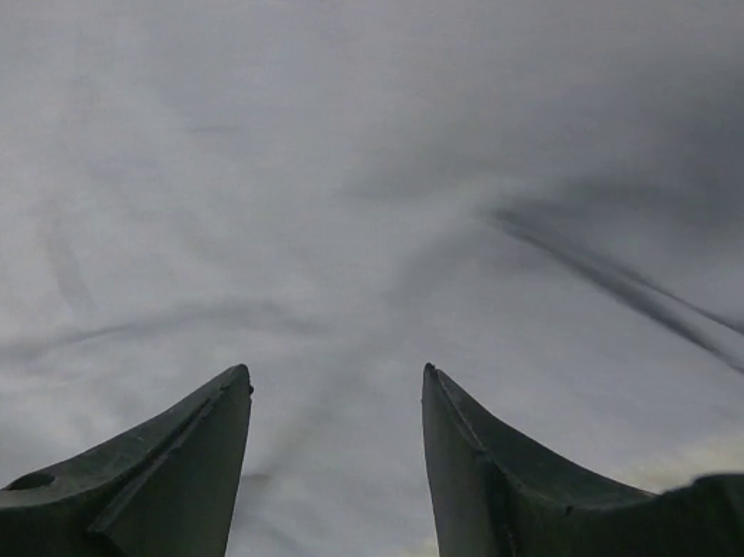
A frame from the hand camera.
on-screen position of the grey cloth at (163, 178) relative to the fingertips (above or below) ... Above
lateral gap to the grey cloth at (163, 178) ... Left: 6.9 centimeters
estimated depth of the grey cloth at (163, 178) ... 21.6 centimeters
